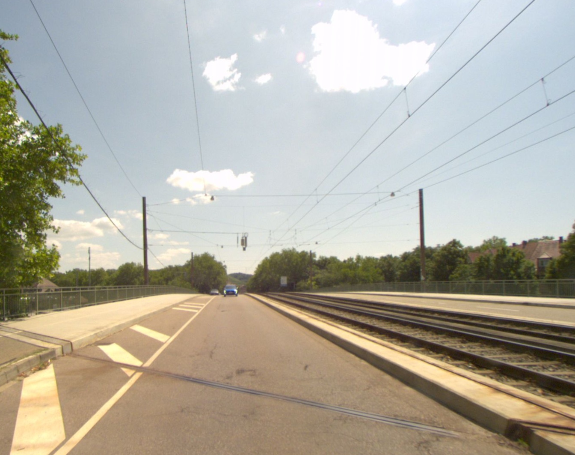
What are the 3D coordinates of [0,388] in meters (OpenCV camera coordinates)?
(-4.63, 2.54, 5.26)

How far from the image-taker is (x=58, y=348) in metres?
8.19

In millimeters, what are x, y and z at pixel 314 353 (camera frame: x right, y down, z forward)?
(550, 2738, 8387)

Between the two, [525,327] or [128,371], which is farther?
[525,327]

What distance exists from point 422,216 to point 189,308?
3049cm

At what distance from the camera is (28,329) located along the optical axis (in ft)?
36.5

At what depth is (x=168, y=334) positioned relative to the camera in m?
12.4

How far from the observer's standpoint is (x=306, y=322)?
43.1 feet

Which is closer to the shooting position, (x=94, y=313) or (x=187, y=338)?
(x=187, y=338)

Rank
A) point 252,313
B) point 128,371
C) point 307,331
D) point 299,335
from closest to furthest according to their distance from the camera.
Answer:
1. point 128,371
2. point 299,335
3. point 307,331
4. point 252,313

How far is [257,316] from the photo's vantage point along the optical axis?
55.0 ft

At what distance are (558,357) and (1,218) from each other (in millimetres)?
15234

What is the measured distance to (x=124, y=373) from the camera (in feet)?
22.3

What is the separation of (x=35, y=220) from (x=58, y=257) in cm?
260

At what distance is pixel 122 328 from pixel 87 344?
3551 mm

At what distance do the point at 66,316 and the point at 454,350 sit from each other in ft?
50.2

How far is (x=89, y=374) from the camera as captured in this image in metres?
6.72

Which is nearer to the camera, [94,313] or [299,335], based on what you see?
[299,335]

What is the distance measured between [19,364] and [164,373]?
9.53ft

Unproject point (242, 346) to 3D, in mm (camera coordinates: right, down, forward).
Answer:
(-1137, 2917, 9231)

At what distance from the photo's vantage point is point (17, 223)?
12.8 metres

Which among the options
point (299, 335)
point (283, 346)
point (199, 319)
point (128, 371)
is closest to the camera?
point (128, 371)

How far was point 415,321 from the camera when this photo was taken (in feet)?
43.8
